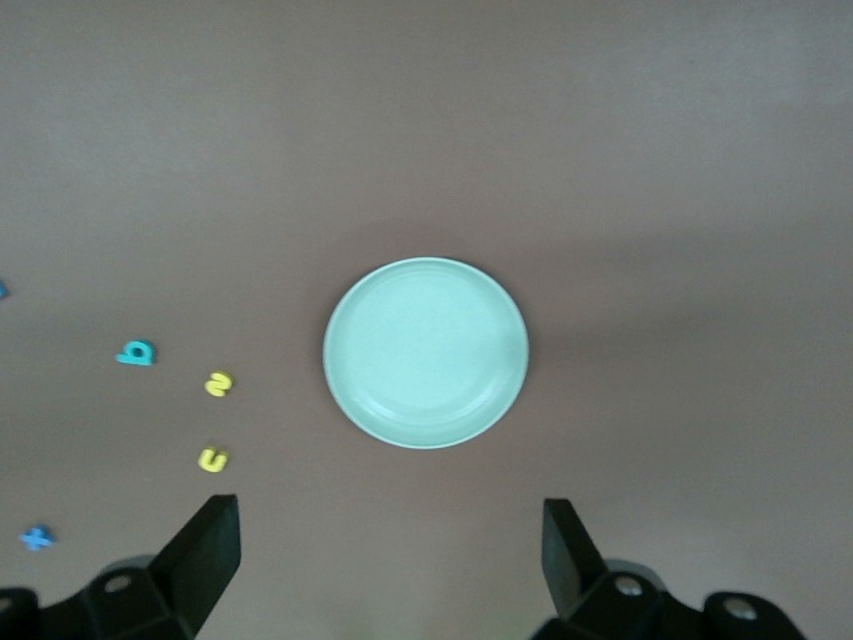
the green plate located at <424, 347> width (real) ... 20 cm
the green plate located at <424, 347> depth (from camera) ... 52 cm
